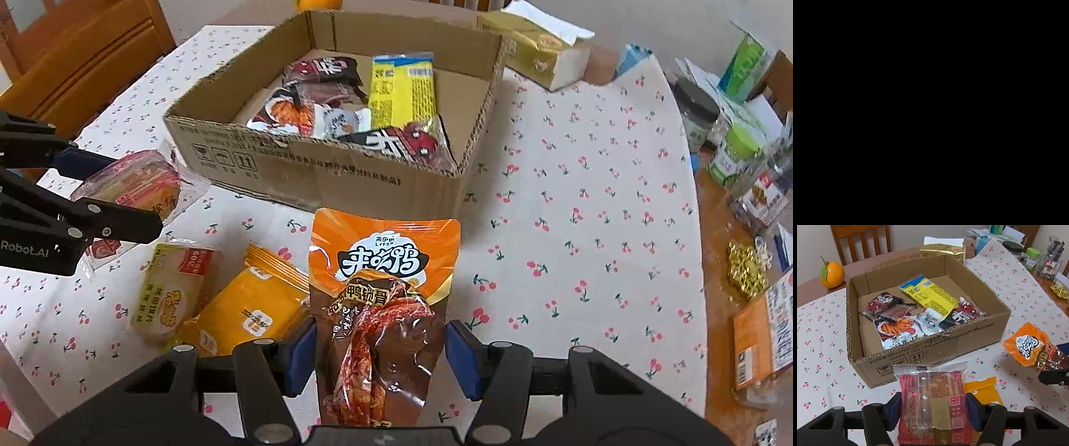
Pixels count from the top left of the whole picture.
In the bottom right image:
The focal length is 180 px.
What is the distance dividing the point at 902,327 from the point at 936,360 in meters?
0.092

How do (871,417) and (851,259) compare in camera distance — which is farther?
(851,259)

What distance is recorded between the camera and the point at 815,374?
28.1cm

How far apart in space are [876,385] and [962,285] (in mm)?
290

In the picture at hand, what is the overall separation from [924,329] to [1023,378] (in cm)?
19.3

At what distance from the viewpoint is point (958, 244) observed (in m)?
0.502

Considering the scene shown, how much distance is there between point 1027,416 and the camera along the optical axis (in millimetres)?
78

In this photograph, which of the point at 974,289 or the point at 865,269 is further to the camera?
the point at 865,269

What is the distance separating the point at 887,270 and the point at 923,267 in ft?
0.295

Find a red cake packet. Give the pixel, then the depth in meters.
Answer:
(932,401), 0.135 meters

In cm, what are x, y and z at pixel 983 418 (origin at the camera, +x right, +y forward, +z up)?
(3.0, 9.4, -4.9)

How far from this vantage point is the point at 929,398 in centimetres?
13.6

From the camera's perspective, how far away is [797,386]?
26.2cm

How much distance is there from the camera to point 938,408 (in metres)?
0.129

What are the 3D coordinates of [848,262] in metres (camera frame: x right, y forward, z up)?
(-0.587, 1.070, 0.523)

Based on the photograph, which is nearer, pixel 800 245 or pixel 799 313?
pixel 799 313

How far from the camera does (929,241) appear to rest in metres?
0.519

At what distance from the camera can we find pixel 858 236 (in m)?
0.991
